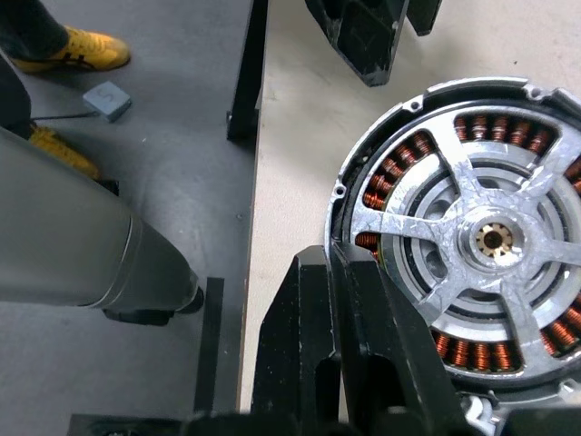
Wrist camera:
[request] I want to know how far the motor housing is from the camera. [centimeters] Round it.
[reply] About 11 cm.
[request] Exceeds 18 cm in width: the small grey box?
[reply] No.
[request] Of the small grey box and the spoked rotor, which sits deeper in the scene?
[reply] The small grey box.
